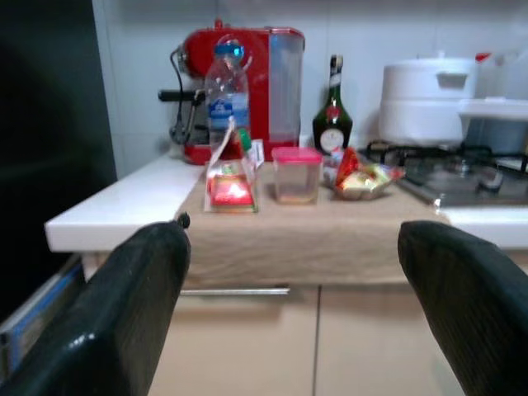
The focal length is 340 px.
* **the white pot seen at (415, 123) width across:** 9 centimetres
